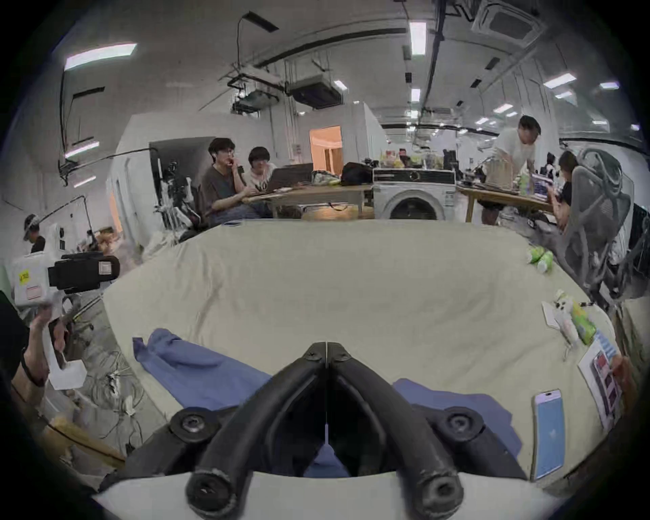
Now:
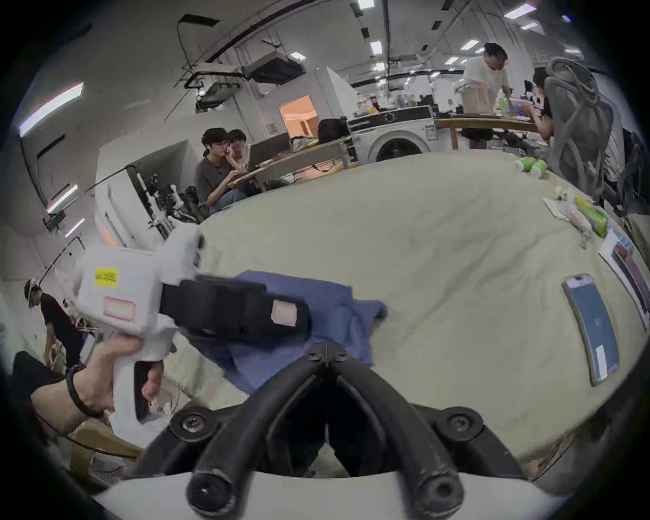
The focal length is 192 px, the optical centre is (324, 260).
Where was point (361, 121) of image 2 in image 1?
[386, 172]
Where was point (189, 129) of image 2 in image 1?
[219, 127]
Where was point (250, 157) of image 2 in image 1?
[270, 178]
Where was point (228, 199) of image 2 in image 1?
[236, 213]
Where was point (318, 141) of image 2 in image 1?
[339, 182]
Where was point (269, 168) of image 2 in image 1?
[286, 196]
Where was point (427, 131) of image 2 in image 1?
[446, 197]
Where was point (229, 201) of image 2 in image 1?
[237, 215]
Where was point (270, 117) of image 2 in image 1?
[298, 138]
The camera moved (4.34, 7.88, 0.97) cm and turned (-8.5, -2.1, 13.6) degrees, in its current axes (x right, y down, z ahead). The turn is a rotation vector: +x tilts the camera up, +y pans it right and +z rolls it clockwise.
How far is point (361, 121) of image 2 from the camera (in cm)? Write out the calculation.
Match in image 1: (386, 172)
Lens distortion: too large to triangulate
Estimated depth ≈ 106.1 cm
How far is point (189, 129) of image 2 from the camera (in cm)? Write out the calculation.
Match in image 1: (219, 127)
Lens distortion: too large to triangulate
Estimated depth ≈ 341.4 cm
